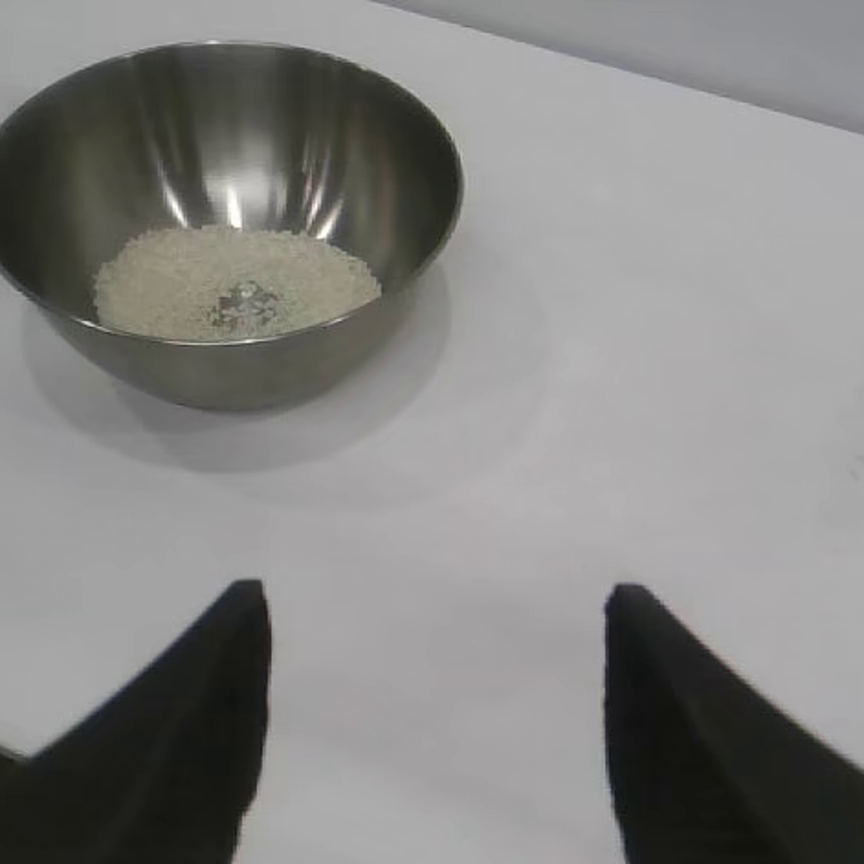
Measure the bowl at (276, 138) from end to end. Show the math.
True size ≈ 20.4 cm
Opposite edges: (25, 104), (405, 311)
Apparent size = √((405 − 25)² + (311 − 104)²) = 433 px
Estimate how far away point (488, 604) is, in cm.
38.2
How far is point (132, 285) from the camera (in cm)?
47.1
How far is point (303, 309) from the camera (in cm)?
47.7
